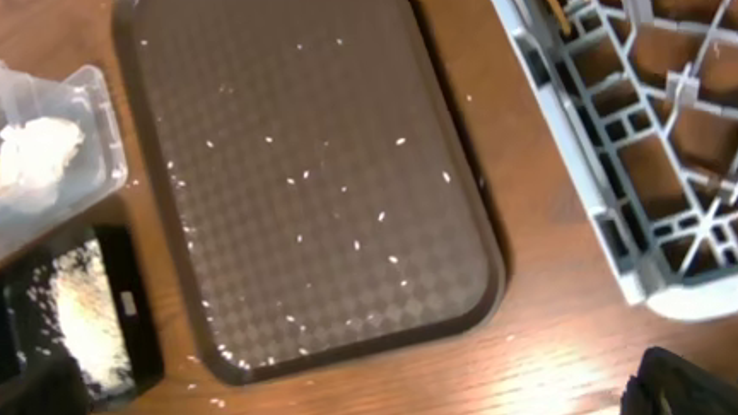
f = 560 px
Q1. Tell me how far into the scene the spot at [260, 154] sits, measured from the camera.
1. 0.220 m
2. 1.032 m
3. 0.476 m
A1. 3. 0.476 m

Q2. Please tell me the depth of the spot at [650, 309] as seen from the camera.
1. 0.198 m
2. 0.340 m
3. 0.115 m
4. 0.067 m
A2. 2. 0.340 m

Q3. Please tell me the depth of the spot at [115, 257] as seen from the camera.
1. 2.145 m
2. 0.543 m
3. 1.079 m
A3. 2. 0.543 m

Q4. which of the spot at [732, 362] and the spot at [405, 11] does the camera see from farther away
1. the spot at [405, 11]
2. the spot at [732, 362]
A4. 1. the spot at [405, 11]

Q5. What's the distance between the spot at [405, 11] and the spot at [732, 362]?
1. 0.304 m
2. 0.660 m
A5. 1. 0.304 m

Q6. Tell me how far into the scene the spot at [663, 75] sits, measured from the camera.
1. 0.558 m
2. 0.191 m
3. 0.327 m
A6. 3. 0.327 m

